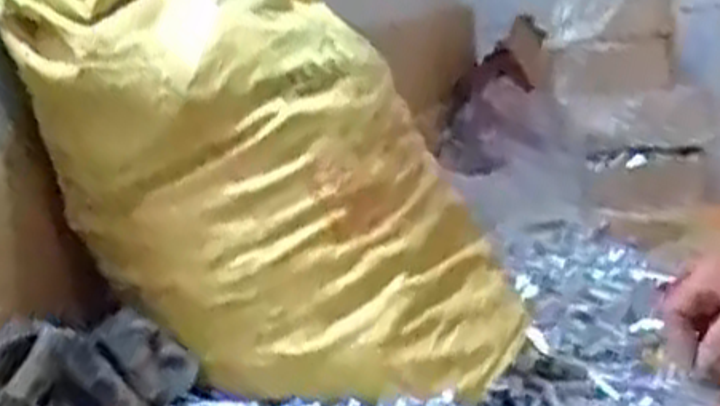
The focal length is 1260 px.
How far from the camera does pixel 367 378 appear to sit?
2.975 feet

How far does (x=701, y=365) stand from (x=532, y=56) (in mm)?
1725

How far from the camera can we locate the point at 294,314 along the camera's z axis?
3.006ft

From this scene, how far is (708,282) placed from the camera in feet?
3.428

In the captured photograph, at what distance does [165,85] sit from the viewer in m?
0.878

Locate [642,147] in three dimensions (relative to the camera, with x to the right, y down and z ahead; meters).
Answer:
(0.457, -0.089, 2.005)

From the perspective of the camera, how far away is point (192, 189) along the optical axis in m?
0.885

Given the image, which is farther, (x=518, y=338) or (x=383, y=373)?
(x=518, y=338)

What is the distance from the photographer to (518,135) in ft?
8.343

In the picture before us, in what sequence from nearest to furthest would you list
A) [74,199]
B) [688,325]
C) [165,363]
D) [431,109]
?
[165,363]
[74,199]
[688,325]
[431,109]

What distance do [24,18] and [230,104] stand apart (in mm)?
156

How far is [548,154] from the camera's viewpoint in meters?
2.500

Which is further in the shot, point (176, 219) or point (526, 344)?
point (526, 344)

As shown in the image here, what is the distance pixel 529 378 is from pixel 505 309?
5.8cm

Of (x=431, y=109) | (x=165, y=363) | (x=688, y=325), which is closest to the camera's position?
(x=165, y=363)

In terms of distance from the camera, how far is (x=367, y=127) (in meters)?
0.931

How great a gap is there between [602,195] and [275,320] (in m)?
1.215

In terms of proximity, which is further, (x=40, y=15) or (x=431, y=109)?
(x=431, y=109)

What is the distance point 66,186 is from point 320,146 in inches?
8.01

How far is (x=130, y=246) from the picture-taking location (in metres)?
0.923

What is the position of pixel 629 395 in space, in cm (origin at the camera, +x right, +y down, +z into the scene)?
(22.6, 16.2, 104.5)

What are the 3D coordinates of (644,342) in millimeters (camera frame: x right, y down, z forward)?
(276, 136, 1208)

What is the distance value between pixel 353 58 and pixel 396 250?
5.93 inches
